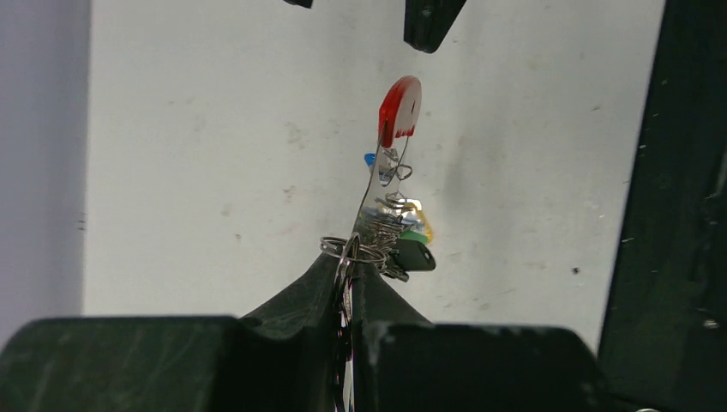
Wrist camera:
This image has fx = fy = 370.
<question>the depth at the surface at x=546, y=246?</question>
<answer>It's 0.364 m away.</answer>
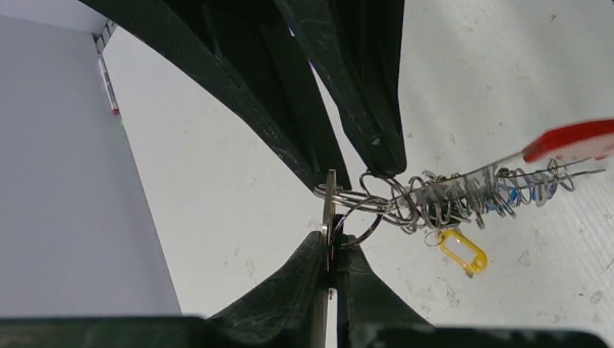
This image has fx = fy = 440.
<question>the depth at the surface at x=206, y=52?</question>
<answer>It's 0.134 m away.</answer>
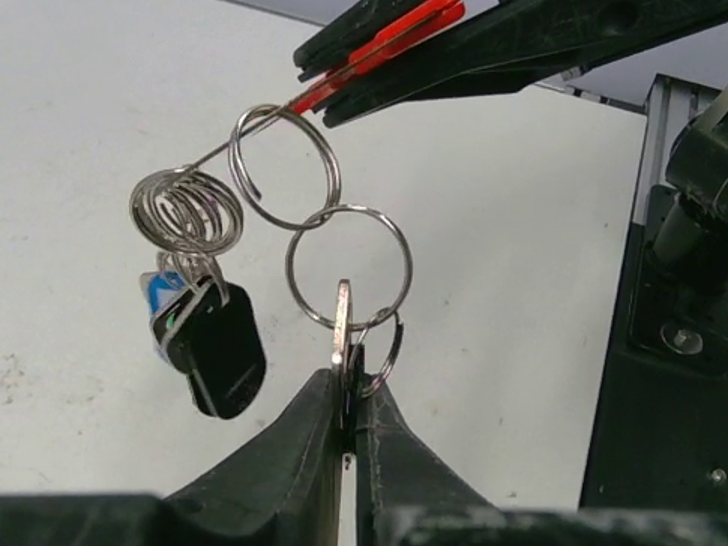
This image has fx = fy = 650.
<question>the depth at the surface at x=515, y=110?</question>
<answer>It's 0.665 m away.</answer>
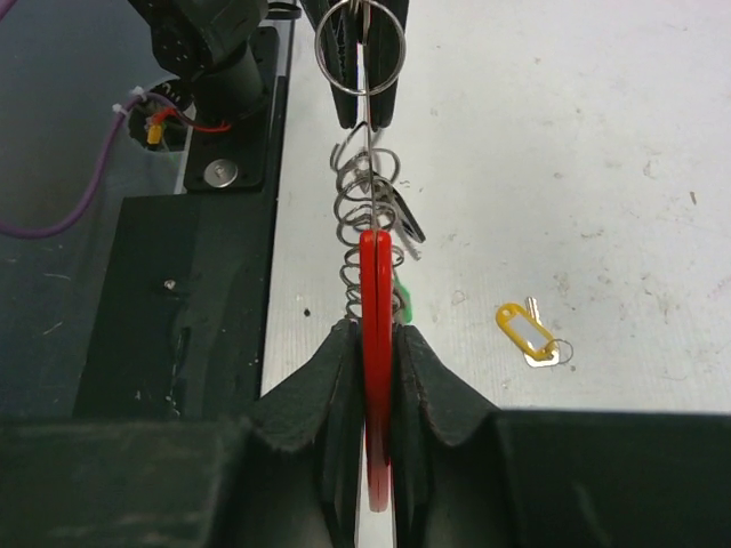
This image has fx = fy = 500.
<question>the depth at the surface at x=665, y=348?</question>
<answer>It's 0.343 m away.</answer>
